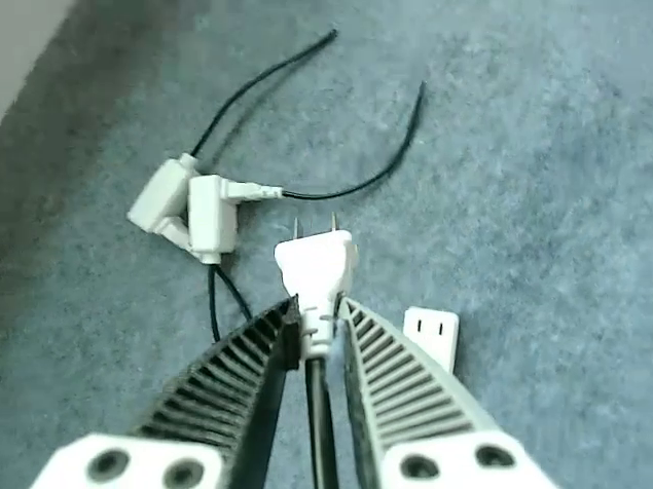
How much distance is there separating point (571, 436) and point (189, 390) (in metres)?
0.243

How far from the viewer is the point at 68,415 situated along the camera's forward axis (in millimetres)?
340

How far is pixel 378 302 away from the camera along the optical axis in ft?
0.941

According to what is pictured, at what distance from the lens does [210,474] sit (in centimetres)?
7.0

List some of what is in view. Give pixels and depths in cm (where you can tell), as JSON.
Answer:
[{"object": "white outlet socket", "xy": [433, 334], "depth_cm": 26.0}, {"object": "white two-prong plug", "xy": [316, 260]}]

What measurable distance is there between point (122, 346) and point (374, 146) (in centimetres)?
22.4

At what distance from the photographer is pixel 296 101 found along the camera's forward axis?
0.318m

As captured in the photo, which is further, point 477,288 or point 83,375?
point 83,375

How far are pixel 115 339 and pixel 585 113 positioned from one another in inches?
13.20

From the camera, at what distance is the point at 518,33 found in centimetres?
27.8

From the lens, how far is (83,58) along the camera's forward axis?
370mm

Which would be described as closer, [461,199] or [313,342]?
[313,342]

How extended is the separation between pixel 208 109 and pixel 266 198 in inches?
3.27

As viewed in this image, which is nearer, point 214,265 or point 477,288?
point 477,288

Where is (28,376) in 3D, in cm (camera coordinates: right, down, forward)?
(-22.6, 10.0, 35.3)

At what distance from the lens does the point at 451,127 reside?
11.16 inches

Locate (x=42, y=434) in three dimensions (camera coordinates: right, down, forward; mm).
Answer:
(-211, 141, 346)

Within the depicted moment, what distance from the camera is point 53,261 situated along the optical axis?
1.164 feet
